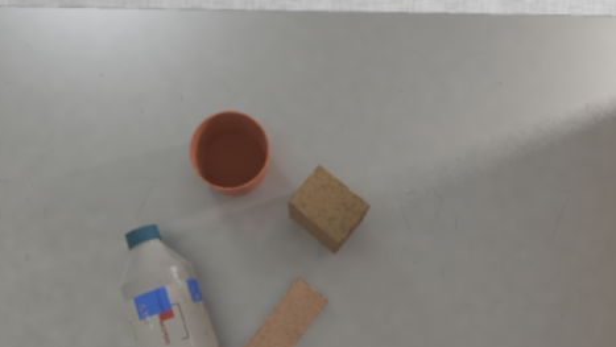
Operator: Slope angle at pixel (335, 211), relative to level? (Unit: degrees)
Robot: 0°
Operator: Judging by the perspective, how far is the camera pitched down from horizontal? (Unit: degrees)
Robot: 79°
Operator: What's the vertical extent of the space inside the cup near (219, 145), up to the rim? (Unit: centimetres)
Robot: 6.0 centimetres
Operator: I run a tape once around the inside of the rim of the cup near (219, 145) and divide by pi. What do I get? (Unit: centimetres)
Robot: 6.8 centimetres
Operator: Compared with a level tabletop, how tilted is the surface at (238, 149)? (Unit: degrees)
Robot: 0°
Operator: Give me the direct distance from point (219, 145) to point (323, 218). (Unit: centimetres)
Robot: 15.4 centimetres
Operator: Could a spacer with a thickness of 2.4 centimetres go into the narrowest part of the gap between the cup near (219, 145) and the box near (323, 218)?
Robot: yes
